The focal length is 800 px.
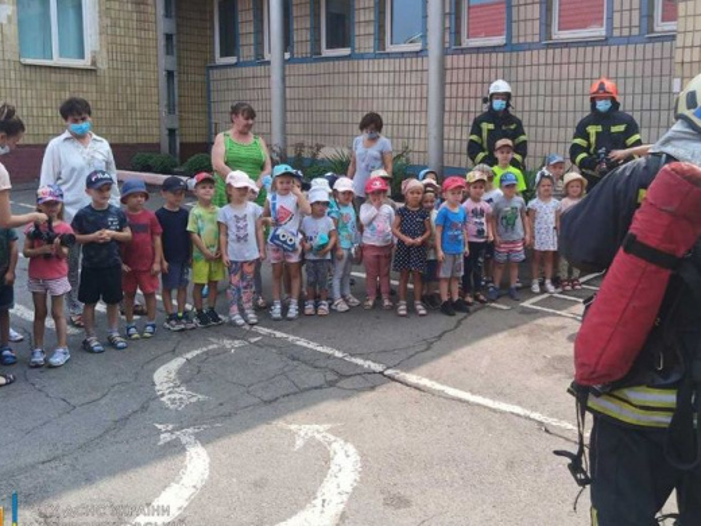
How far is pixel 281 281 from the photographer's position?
7333 mm

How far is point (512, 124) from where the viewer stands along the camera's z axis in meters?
8.19

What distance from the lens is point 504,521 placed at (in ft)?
11.8

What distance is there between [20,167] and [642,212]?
565 inches

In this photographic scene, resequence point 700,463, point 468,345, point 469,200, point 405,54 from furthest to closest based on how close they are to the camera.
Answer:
point 405,54 > point 469,200 > point 468,345 > point 700,463

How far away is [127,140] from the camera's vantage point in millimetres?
15881

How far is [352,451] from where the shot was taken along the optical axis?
4386 millimetres

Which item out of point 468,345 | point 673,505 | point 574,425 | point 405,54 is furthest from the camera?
point 405,54

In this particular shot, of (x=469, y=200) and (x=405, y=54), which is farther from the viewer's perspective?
(x=405, y=54)

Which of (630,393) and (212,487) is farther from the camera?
(212,487)

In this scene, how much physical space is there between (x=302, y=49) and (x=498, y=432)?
10667 mm

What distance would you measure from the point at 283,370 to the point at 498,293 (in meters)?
2.72

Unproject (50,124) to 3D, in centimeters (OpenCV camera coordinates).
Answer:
(-540, -250, 1489)

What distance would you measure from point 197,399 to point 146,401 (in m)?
0.32

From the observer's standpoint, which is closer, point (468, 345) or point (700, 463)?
point (700, 463)

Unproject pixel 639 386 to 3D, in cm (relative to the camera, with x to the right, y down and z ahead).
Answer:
(86, 37, 232)

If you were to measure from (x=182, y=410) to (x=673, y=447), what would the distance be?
11.2ft

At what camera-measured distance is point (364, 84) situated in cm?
1282

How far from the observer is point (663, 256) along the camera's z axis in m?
2.14

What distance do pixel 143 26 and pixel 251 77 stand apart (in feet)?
8.33

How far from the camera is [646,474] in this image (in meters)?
2.34

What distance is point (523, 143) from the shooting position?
822 centimetres

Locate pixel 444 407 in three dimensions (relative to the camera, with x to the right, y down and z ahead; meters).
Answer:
(0.59, 0.91, 4.97)
